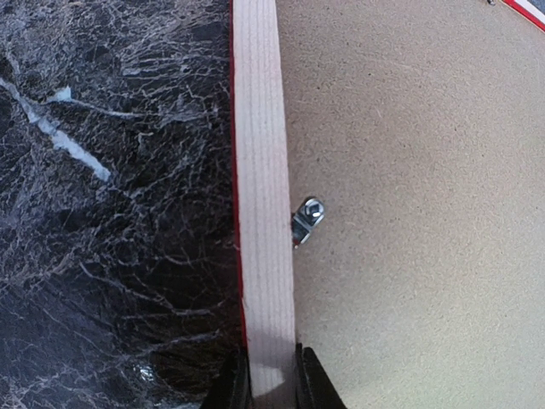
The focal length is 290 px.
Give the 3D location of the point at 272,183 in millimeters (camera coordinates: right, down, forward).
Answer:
(2, -7, 88)

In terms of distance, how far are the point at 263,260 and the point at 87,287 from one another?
68 mm

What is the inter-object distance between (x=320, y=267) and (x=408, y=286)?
0.135 ft

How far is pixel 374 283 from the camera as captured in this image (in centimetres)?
10.5

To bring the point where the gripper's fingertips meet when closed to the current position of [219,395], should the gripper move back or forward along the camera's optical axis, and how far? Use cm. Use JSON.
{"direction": "back", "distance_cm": 3.1}

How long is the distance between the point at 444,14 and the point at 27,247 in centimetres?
23.2

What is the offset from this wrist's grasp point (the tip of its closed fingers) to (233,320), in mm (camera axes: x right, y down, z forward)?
(-14, -11, 11)

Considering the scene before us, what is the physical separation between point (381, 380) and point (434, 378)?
3.5cm

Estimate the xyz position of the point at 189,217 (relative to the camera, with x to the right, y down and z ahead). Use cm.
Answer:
(-2.7, 0.4, 10.1)

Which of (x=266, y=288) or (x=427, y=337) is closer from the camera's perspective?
(x=266, y=288)

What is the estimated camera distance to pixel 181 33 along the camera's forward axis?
0.101 m

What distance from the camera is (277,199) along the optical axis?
3.47 inches

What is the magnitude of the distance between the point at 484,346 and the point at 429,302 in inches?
2.39

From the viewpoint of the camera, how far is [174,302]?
9.9 centimetres

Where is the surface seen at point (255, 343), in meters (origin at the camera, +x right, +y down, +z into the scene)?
(-0.003, 0.042, 0.083)

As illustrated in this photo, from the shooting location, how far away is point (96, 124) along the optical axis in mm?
95

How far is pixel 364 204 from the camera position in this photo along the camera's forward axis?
0.347 feet

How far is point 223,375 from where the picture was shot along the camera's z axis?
70mm

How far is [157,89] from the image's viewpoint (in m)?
0.099

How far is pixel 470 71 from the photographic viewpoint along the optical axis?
118 millimetres

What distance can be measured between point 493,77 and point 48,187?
227mm

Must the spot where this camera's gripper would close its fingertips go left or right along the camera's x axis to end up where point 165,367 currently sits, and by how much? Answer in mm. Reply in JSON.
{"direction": "left", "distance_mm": 41}

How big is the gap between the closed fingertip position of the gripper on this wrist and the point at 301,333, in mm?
15

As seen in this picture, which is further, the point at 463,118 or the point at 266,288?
the point at 463,118
